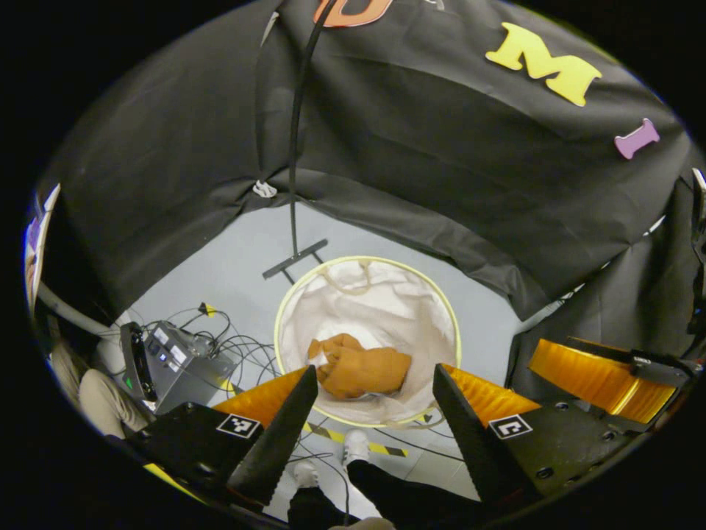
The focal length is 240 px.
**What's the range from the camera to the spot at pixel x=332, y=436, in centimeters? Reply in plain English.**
The spot at pixel x=332, y=436 lies at roughly 49.1 centimeters from the camera.

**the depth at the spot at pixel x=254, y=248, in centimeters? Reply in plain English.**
The estimated depth of the spot at pixel x=254, y=248 from the camera is 90.9 centimeters.

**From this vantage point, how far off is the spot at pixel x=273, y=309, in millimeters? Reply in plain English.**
The distance between the lens and the spot at pixel x=273, y=309 is 764 millimeters.

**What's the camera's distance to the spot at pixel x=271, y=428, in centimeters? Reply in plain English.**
The spot at pixel x=271, y=428 has a depth from the camera of 7.3 centimeters.

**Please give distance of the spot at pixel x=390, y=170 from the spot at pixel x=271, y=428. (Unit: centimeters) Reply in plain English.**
The distance separating the spot at pixel x=390, y=170 and the spot at pixel x=271, y=428 is roughly 91.2 centimeters.

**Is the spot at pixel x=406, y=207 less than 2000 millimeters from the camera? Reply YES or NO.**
YES

